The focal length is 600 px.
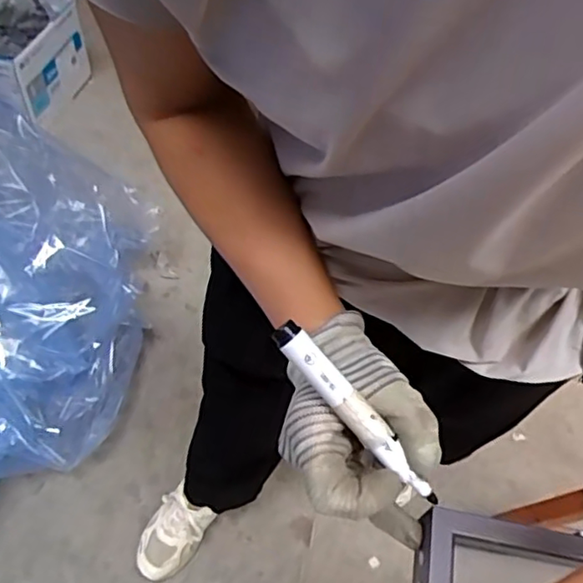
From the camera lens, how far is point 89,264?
48.11 inches

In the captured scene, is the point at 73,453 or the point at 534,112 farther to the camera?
the point at 73,453

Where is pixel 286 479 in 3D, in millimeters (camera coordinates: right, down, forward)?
(-9, 380, 1206)

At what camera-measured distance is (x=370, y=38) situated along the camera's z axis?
0.212 meters

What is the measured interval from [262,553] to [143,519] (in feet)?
0.788

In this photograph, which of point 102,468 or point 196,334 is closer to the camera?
point 102,468

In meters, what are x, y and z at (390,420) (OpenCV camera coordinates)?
(0.052, 0.068, 0.316)

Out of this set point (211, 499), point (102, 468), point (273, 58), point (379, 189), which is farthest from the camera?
point (102, 468)

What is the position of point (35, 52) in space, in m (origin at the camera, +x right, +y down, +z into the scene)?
(-0.657, -0.614, 1.527)

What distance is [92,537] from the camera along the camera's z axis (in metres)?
1.123

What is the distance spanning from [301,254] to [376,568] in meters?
0.941

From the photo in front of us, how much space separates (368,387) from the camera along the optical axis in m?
0.328

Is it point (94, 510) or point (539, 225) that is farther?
point (94, 510)

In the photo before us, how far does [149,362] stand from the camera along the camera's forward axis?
1299 millimetres

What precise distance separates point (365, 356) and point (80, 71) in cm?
168.5

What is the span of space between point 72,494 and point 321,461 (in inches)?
39.84

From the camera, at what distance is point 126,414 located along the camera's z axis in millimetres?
1236

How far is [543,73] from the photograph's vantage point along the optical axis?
0.211 metres

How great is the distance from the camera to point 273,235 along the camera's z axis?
38.2 centimetres

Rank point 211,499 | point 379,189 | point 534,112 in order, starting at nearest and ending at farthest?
point 534,112 → point 379,189 → point 211,499

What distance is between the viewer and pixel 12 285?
48.08 inches

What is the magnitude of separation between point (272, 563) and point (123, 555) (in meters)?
0.281

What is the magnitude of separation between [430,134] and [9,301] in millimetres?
1132
